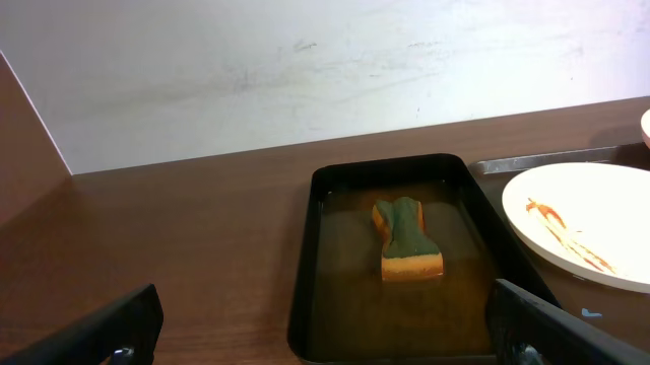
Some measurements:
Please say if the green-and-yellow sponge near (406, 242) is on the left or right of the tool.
Right
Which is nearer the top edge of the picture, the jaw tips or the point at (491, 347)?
The jaw tips
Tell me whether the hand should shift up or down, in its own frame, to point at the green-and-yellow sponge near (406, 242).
Down
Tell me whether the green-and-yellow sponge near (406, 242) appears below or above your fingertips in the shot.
Above
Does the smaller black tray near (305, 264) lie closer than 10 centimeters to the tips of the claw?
No
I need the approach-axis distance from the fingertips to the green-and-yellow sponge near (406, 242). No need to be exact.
Roughly 7 inches
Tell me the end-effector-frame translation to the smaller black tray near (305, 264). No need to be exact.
1 inch left, then 5 inches down, then 7 inches forward
